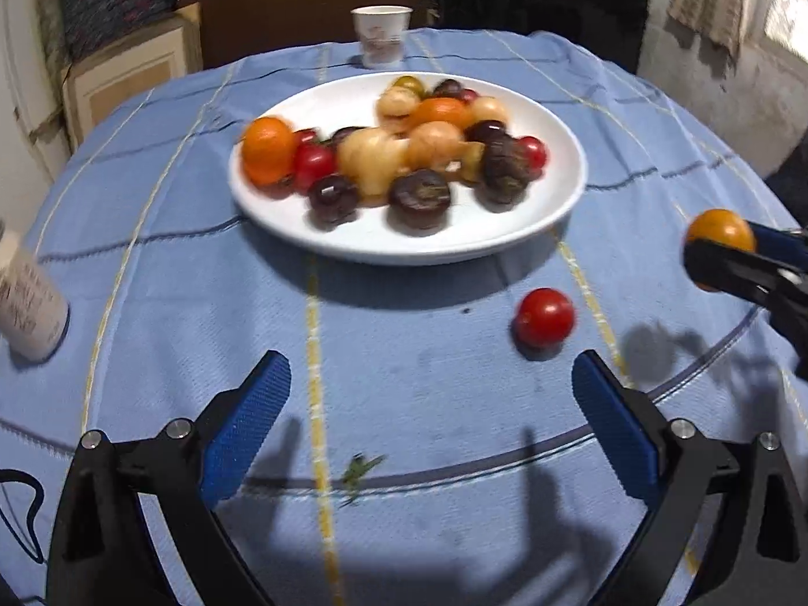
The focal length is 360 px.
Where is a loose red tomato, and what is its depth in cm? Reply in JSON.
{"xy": [544, 316], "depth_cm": 15.8}
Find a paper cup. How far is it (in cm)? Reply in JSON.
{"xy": [381, 34], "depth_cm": 38.7}
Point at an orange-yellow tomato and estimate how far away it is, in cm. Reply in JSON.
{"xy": [720, 229], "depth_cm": 11.0}
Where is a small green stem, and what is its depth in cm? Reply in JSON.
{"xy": [361, 469], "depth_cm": 13.0}
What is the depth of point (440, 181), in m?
0.208
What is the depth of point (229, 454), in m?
0.067
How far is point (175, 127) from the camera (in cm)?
32.5
